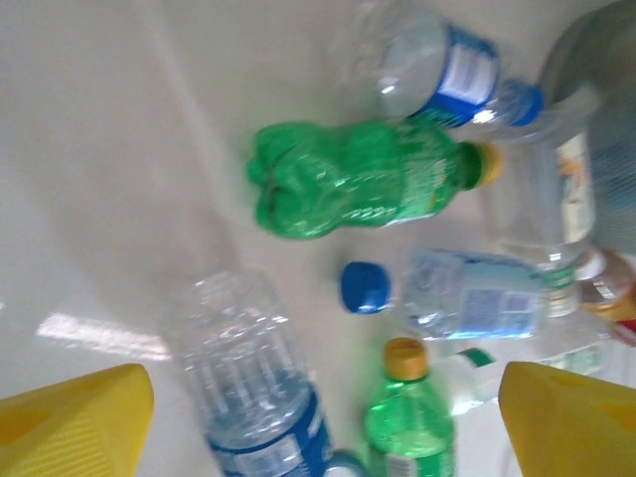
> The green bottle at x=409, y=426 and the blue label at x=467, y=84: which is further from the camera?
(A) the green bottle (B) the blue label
A
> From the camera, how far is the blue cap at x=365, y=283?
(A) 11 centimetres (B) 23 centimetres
B
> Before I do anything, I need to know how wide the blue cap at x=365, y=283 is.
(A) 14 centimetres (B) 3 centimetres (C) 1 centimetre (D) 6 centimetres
B
